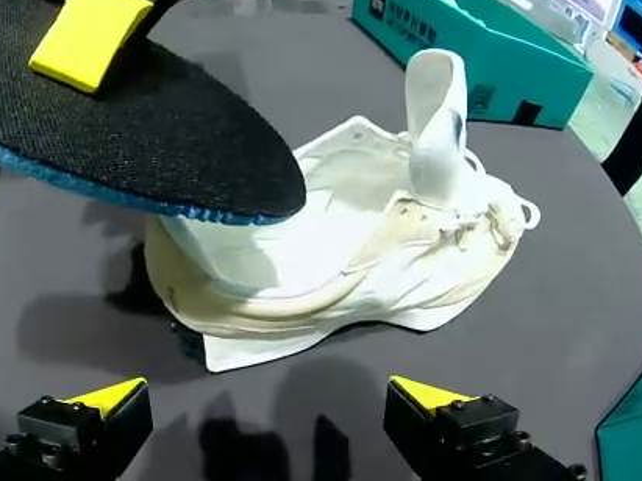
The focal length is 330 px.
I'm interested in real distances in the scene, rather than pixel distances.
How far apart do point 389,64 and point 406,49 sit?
0.040 m

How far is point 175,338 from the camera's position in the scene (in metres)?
0.206

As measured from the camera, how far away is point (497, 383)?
216 millimetres

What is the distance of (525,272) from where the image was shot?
278 mm

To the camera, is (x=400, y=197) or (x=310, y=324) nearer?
(x=400, y=197)

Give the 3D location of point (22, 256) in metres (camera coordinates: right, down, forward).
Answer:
(-0.277, 0.009, 0.217)

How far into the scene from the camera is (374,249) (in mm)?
150

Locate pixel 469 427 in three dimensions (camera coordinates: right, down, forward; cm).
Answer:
(3.9, 4.4, 6.7)

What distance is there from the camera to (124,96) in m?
0.071

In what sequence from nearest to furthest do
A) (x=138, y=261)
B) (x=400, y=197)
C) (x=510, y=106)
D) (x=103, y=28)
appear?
(x=103, y=28) → (x=400, y=197) → (x=138, y=261) → (x=510, y=106)

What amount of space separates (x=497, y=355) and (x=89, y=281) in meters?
0.335

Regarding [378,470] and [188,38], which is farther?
[188,38]

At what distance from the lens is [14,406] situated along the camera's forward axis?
5.77 inches

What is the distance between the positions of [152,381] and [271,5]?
0.751 m

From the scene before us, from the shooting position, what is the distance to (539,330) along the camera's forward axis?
0.246 m

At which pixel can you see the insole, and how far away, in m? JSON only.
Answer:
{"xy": [74, 110], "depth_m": 0.055}

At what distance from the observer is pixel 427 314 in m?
0.219

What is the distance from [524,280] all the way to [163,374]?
316 millimetres
